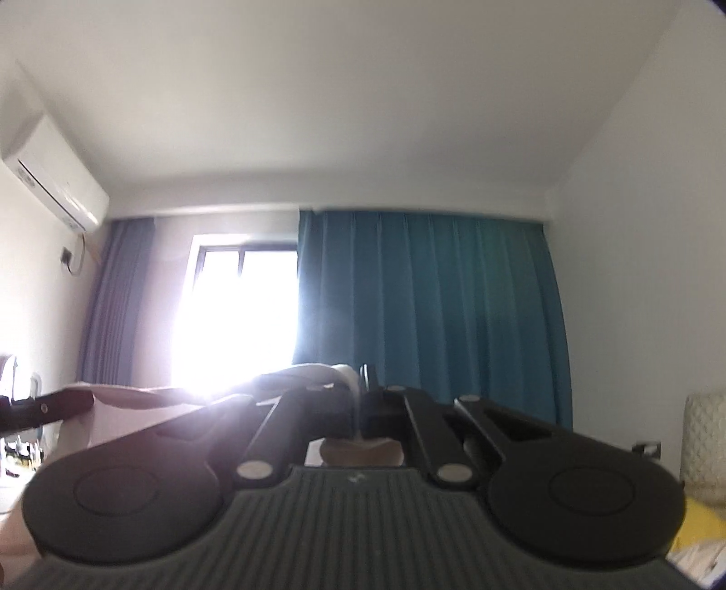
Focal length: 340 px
What depth would a depth sensor at the camera report for the spot at pixel (643,239)?
A. 4.8 m B. 9.9 m C. 2.4 m D. 1.2 m
D
what's the real distance the spot at pixel (609,364) to the spot at pixel (370,477)
A. 7.0 m B. 1.9 m C. 3.6 m
B
Which would the camera see as farther away: the spot at pixel (457,336) or the spot at pixel (419,75)?
A. the spot at pixel (419,75) B. the spot at pixel (457,336)
B
